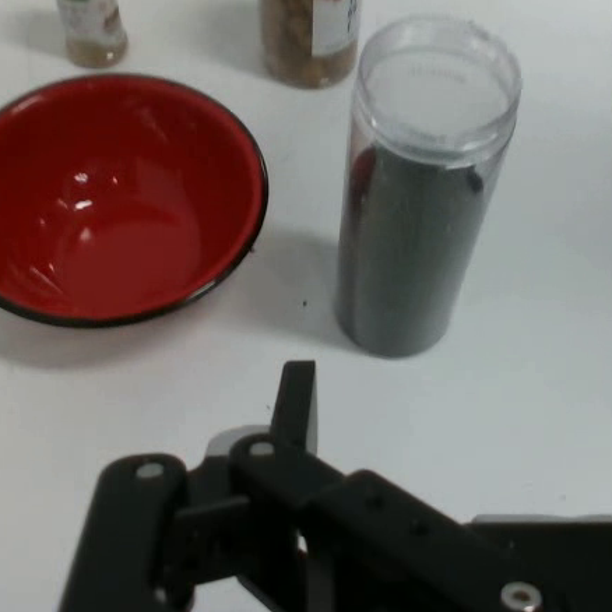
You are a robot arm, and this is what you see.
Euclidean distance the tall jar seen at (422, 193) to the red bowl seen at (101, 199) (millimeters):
230
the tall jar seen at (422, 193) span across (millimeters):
59
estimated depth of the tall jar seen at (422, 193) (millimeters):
324
